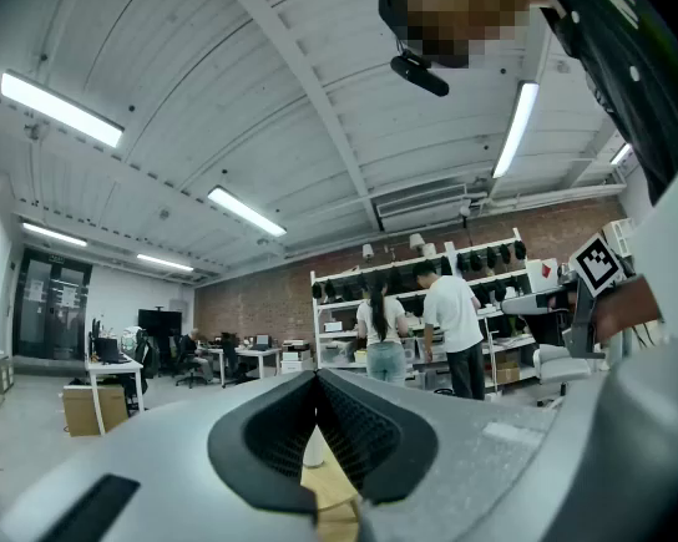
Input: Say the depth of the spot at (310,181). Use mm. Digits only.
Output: 2449
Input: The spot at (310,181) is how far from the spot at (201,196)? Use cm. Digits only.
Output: 161.5
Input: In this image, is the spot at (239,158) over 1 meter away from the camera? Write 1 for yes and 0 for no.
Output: 1
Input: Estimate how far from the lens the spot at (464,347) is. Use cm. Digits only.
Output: 154.9
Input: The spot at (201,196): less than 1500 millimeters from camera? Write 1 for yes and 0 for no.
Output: 0
